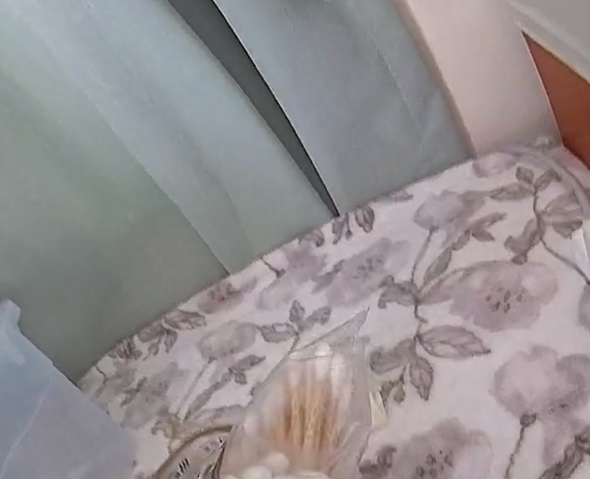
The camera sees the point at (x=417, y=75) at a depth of 439 mm.
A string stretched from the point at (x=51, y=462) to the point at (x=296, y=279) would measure 252 mm.
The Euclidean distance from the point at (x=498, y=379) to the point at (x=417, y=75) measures 259 mm.
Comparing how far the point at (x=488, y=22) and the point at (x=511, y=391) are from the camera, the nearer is the point at (x=511, y=391).
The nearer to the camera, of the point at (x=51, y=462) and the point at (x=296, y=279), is the point at (x=51, y=462).
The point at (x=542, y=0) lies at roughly 298 mm from the camera.
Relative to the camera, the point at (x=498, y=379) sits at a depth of 292 mm.
